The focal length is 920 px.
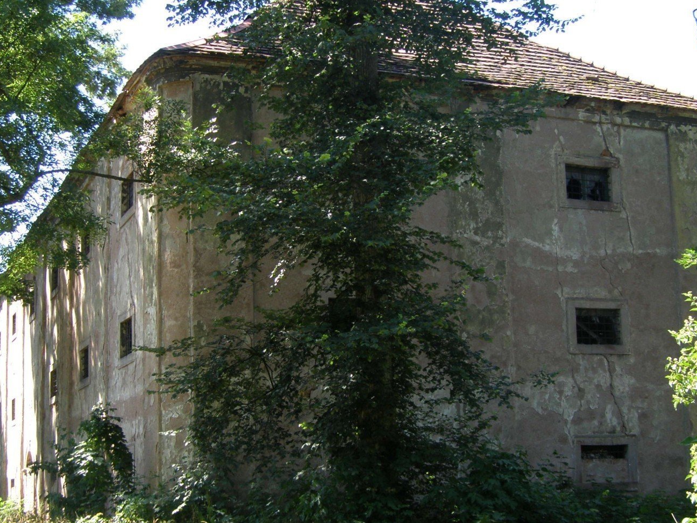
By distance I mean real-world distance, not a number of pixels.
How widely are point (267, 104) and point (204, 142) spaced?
1.25m

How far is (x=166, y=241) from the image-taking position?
635 inches

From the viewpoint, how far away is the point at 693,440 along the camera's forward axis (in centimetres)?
250

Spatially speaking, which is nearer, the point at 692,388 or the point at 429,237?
the point at 692,388

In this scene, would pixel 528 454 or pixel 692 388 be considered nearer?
pixel 692 388

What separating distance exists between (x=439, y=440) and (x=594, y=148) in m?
7.87

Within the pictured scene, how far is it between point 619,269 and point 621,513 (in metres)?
5.70

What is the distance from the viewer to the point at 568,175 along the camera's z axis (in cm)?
1901

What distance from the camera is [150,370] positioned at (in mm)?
16161

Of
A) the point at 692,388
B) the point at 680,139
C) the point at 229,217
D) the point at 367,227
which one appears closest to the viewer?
the point at 692,388

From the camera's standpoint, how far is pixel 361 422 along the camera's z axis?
12927 mm

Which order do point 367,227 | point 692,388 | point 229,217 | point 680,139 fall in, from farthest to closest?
point 680,139 → point 229,217 → point 367,227 → point 692,388

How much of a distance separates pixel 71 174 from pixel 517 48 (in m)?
9.84

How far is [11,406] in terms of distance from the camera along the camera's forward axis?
30.1m

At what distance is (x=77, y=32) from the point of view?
14879 mm

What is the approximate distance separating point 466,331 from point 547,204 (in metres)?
3.26

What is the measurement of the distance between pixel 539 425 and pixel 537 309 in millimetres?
2225

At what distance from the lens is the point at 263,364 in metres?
13.8

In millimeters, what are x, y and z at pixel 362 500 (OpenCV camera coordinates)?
(192, 3222, 12314)

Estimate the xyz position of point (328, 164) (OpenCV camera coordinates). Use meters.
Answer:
(-0.28, -1.32, 12.78)

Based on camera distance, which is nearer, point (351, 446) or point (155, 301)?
point (351, 446)

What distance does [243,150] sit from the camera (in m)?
16.6

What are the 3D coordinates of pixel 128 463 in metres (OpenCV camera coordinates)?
(-3.88, 3.56, 15.96)
